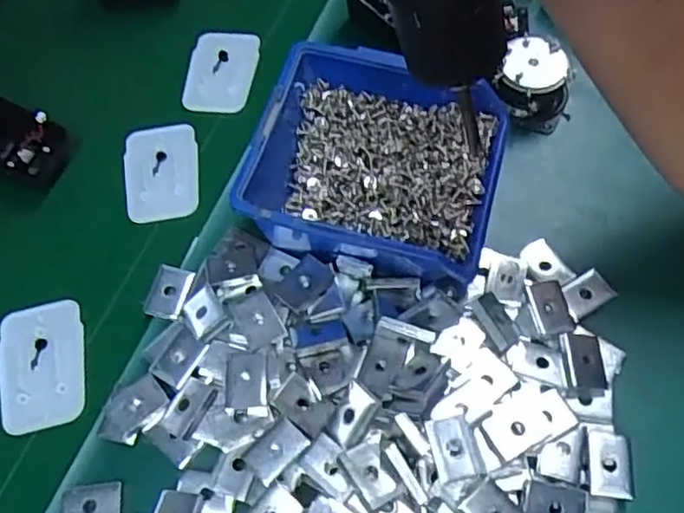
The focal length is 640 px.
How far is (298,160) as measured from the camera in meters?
0.359

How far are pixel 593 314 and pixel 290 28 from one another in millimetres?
317

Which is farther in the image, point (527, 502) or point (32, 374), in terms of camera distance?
point (32, 374)

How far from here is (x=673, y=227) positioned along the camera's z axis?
0.359m

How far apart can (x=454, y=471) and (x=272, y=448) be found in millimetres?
83

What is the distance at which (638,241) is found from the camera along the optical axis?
1.165 feet

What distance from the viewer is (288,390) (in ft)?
1.017

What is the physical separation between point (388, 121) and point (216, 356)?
0.511 feet

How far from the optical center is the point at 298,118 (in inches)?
14.17

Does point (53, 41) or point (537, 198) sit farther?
point (53, 41)

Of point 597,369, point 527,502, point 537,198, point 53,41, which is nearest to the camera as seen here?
point 527,502

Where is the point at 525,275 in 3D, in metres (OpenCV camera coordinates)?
(0.098, 0.010, 0.344)

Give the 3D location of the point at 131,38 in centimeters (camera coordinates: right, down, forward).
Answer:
(-16.3, -16.9, 49.9)

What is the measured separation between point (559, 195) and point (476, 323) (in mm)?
107

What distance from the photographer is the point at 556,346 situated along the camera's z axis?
32.3 centimetres

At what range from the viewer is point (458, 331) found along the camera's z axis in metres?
0.320

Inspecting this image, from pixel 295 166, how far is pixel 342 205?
40mm

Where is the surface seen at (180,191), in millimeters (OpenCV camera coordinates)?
(-97, -39, 386)

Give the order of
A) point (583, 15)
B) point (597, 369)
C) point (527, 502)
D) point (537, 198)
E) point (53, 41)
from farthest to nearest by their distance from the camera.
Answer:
point (53, 41)
point (537, 198)
point (597, 369)
point (527, 502)
point (583, 15)

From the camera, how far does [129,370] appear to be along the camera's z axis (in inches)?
12.96

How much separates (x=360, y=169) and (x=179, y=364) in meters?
0.139

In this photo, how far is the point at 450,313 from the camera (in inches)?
12.71

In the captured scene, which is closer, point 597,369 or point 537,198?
point 597,369
